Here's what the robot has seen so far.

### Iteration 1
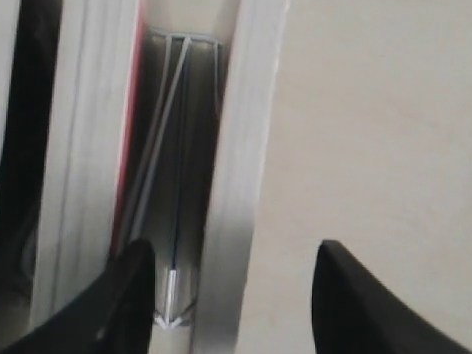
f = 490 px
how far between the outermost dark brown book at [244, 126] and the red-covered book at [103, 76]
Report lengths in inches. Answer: 1.4 inches.
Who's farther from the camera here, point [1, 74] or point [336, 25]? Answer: Point [336, 25].
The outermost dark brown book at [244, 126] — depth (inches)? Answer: 4.6 inches.

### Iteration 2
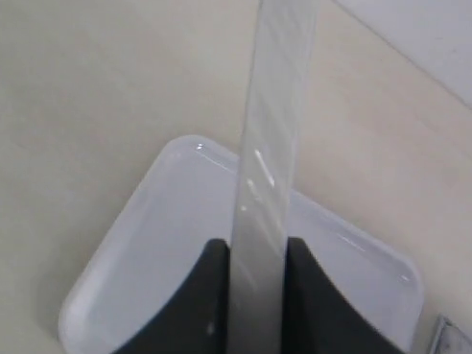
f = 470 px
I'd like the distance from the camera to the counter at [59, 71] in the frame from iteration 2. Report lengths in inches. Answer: 16.1 inches.
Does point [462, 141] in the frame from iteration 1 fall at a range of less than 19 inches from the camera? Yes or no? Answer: Yes.

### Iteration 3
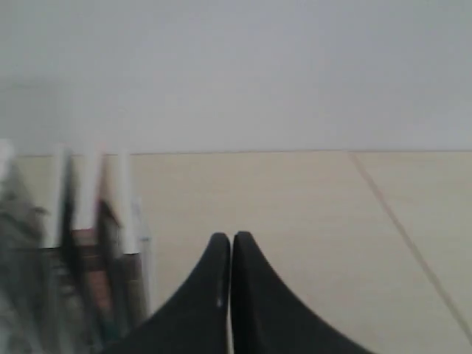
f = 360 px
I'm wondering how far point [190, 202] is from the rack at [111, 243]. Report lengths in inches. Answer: 9.3 inches.
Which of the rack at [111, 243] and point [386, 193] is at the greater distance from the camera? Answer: Point [386, 193].
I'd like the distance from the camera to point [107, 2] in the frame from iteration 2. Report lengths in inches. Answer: 17.4 inches.
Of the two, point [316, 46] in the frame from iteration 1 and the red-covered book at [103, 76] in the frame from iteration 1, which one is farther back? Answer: Point [316, 46] in the frame from iteration 1.
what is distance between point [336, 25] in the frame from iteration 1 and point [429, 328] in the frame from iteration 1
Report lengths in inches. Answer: 10.6 inches.
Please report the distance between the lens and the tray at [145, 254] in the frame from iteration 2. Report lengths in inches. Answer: 15.0 inches.
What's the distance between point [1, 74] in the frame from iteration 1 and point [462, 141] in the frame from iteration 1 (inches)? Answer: 11.7 inches.
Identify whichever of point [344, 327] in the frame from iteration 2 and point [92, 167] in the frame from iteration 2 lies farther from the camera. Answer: Point [92, 167] in the frame from iteration 2.
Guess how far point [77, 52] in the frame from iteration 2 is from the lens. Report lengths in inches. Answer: 16.5 inches.
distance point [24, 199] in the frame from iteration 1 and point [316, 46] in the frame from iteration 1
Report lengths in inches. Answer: 9.1 inches.
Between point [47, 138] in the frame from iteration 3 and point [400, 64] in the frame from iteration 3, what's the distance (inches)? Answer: 26.0 inches.
